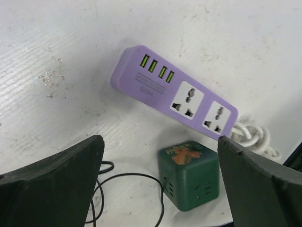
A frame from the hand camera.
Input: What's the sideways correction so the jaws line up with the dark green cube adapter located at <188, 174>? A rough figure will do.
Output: 1 in to the right
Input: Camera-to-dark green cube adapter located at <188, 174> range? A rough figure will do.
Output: about 8 in
